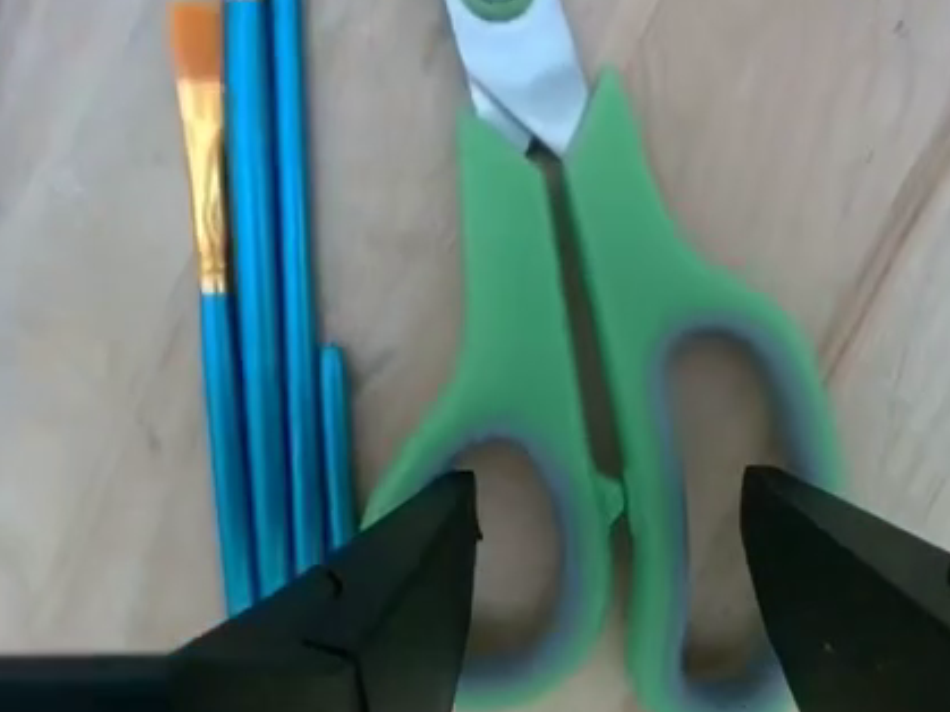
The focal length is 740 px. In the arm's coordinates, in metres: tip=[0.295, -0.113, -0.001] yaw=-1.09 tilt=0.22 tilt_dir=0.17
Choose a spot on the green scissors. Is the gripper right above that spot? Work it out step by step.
Green scissors: at (667, 298)
Where the gripper would land: (599, 486)
Error right in the image ≈ 0.010 m
Error up in the image ≈ 0.028 m
Image right, in the arm's axes = (cos(yaw), sin(yaw)) = (cos(-1.09), sin(-1.09)) = (0.462, -0.887)
Image up, in the arm's axes = (-sin(yaw), cos(yaw)) = (0.887, 0.462)
Move = error right * image right + error up * image up = 0.010 * (0.462, -0.887) + 0.028 * (0.887, 0.462) = (0.029, 0.004) m
Target = tip + move = (0.295, -0.113) + (0.029, 0.004) = (0.324, -0.109) m
Length of the move = sqrt(0.029^2 + 0.004^2) = 0.029 m
Lined up (within 0.02 m)? 0.029 >= 0.02, so no
